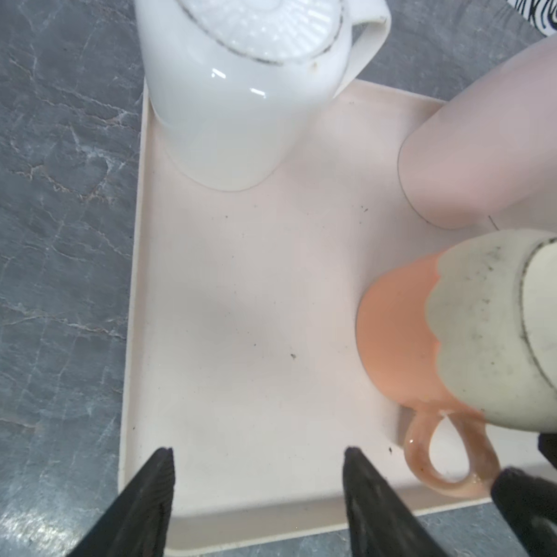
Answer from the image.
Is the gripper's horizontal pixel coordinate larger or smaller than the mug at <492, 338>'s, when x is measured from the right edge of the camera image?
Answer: Larger
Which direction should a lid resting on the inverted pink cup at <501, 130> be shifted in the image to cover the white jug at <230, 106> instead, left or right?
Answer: Left
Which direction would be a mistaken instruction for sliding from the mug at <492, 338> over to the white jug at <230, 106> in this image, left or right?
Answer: Right
